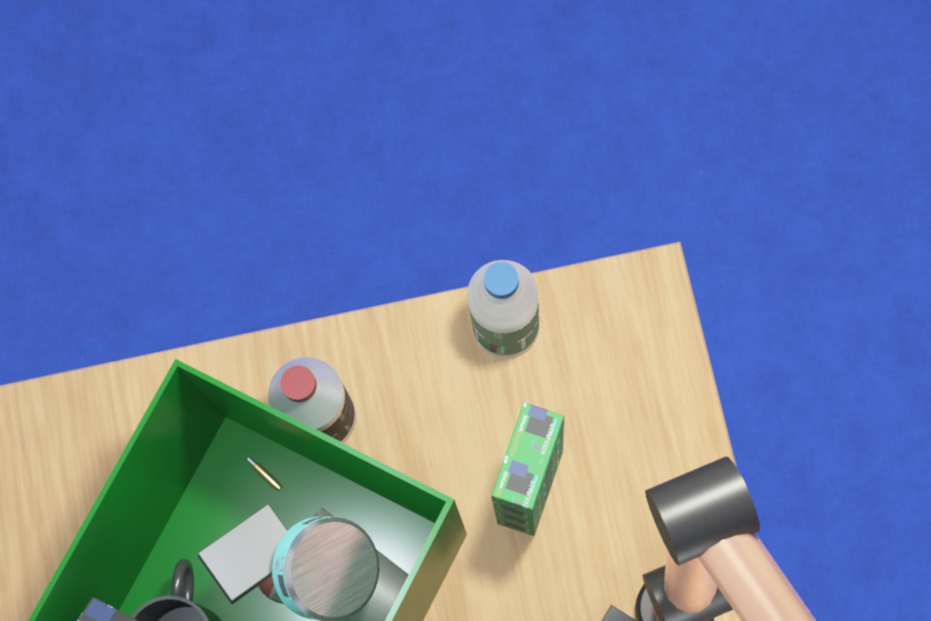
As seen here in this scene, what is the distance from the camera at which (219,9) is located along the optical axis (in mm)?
2628

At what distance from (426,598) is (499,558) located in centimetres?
9.9

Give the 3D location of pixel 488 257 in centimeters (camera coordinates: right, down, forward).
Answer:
(3.3, -7.7, 250.6)

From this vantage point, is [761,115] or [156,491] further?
[761,115]

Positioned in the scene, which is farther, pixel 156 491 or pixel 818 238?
pixel 818 238

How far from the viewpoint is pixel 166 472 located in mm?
1525

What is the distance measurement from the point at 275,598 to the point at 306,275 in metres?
1.085

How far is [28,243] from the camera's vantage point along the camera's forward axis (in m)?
2.546

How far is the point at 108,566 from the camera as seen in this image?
149.1cm

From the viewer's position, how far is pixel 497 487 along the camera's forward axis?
4.668ft

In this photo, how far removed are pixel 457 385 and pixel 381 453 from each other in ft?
0.316

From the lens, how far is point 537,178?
253.3 centimetres

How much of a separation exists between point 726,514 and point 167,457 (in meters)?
0.590

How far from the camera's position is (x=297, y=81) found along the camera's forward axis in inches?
102.03

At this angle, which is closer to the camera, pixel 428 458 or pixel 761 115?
pixel 428 458

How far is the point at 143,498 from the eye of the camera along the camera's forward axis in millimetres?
1496

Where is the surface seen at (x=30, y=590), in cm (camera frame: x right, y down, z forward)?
(-40.5, 26.1, 159.6)
